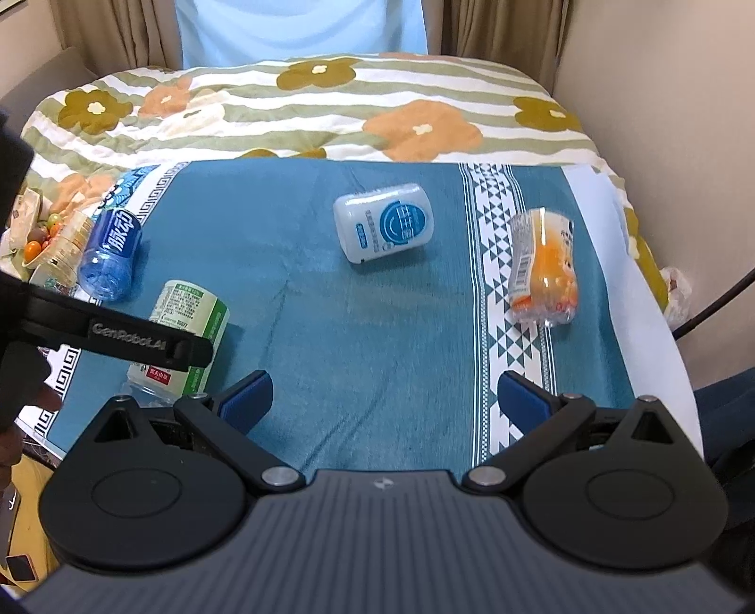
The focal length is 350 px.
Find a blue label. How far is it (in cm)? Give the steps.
Position in the image: (402, 222)
Edge pixels: (380, 218), (422, 229)
Span in the image = √((422 − 380)² + (229 − 218)²) = 43 px
Physical span ≈ 3.8 cm
Distance = focal length × physical span / span in the image = 350 × 3.8 / 43 = 30.9 cm
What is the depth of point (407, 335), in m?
0.284
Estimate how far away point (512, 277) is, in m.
0.272
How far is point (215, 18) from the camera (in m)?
1.098
